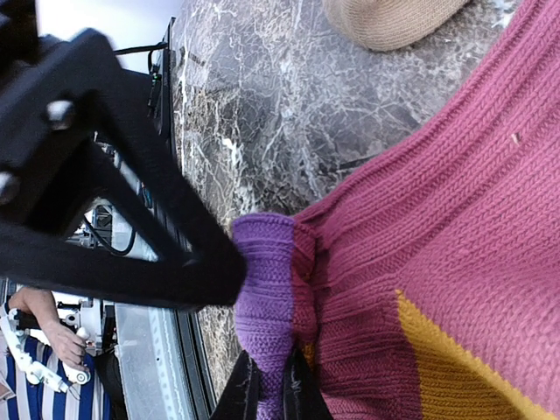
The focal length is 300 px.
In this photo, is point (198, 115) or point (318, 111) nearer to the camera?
point (318, 111)

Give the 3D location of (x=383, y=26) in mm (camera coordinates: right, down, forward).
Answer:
(33, -54, 72)

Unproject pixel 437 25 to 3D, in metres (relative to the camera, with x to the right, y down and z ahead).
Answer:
(0.045, -0.050, 0.062)

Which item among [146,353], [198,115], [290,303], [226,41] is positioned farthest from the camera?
[146,353]

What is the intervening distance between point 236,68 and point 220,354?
167 mm

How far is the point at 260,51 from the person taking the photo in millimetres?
146

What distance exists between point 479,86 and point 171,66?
370 mm

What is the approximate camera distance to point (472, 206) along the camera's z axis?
52 mm

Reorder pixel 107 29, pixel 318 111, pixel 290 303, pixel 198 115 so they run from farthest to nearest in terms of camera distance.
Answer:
pixel 107 29 → pixel 198 115 → pixel 318 111 → pixel 290 303

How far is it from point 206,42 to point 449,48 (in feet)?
0.73

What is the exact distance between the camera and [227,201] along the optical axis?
159 mm

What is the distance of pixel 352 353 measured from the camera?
7.4 cm

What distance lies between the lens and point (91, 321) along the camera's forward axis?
0.77 metres

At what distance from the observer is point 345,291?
79mm

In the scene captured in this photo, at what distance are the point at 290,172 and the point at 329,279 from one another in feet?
0.15

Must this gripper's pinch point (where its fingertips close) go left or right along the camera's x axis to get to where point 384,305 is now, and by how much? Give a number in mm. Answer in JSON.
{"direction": "right", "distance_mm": 27}

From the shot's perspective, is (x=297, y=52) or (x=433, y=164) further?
(x=297, y=52)

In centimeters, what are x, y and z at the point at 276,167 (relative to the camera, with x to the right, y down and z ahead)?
(0.2, -1.8, 12.4)

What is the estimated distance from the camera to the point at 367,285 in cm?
7.3

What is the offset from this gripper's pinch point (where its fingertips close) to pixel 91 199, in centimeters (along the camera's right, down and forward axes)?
(-6.9, -5.6, 0.6)

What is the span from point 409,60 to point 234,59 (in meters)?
0.13

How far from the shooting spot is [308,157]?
0.11 m

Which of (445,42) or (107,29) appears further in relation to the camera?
(107,29)

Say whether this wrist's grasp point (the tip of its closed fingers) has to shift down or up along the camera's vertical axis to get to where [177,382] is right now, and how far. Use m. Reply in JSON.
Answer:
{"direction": "down", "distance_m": 0.082}

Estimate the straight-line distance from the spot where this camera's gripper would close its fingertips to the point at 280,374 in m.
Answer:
0.02

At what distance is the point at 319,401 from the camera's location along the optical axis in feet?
0.21
